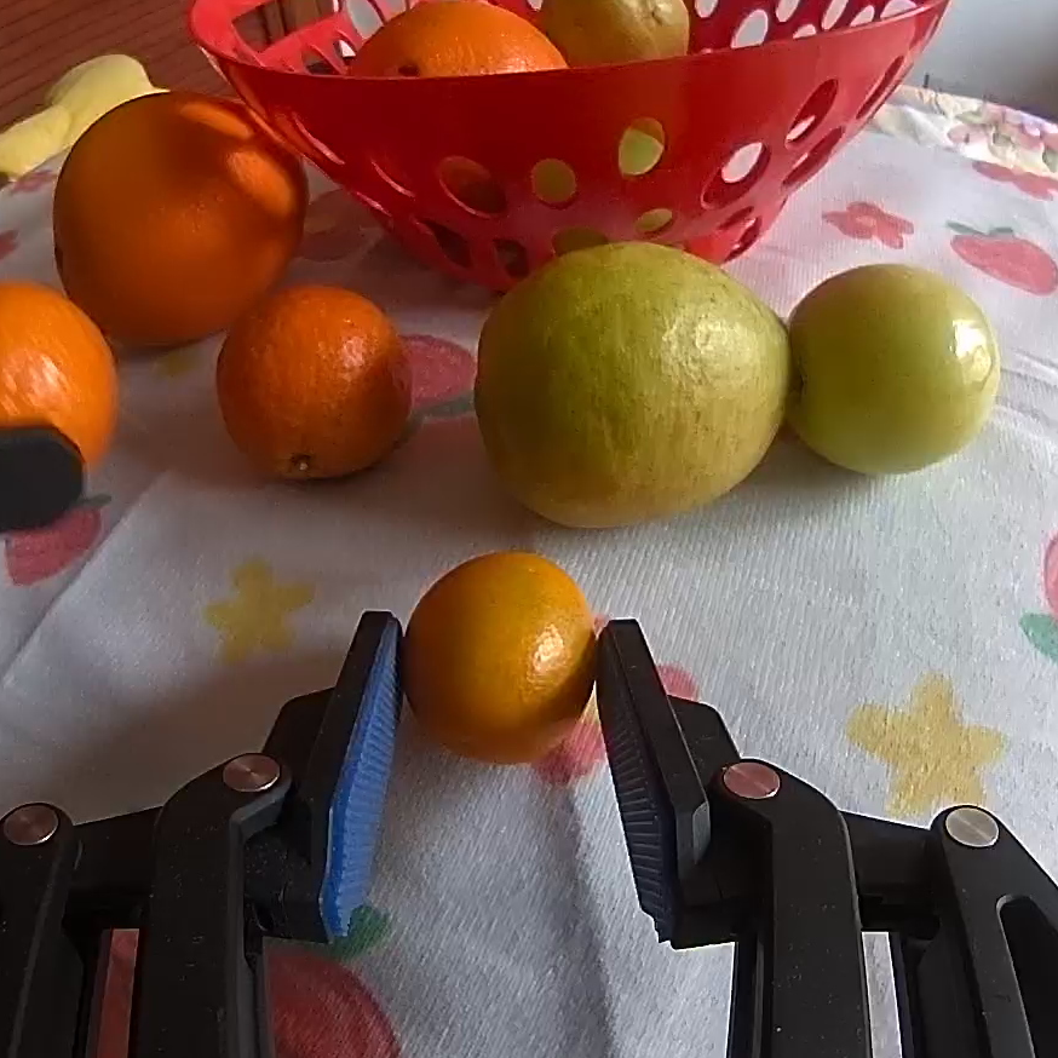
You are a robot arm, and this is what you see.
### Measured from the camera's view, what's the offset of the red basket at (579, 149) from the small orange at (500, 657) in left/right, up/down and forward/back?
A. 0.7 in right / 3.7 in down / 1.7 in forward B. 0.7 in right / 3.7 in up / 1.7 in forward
B.

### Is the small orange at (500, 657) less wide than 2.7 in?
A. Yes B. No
A.

